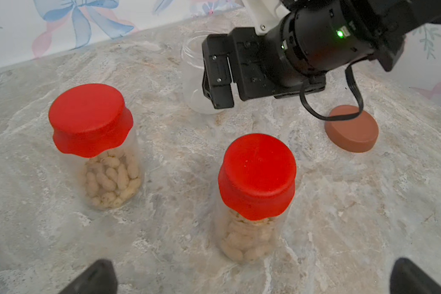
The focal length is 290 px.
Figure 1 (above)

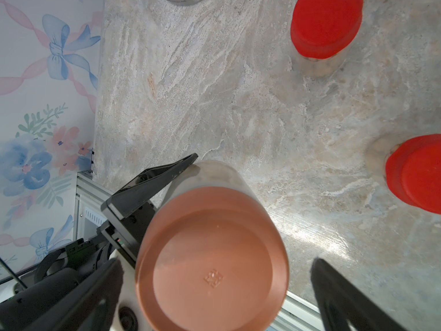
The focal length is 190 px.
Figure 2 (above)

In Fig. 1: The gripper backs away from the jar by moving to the right.
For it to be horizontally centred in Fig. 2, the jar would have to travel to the left.
